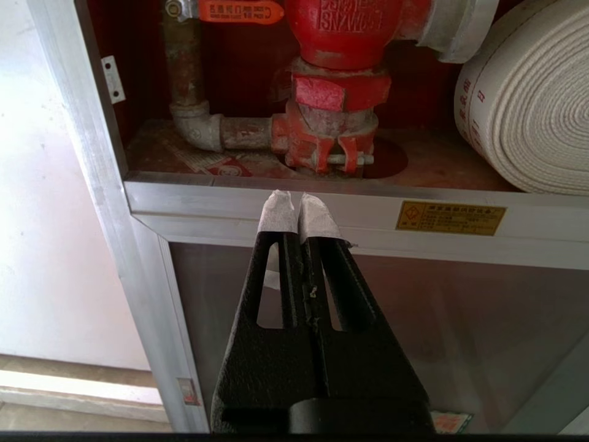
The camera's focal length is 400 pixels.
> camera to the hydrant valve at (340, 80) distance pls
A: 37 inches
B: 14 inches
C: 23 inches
B
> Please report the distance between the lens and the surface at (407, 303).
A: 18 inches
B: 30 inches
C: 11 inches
A
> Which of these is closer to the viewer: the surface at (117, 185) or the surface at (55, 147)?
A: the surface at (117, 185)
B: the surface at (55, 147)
A
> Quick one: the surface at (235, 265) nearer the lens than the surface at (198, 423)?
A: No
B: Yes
B
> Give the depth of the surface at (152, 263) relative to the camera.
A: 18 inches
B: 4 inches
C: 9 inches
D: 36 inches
A
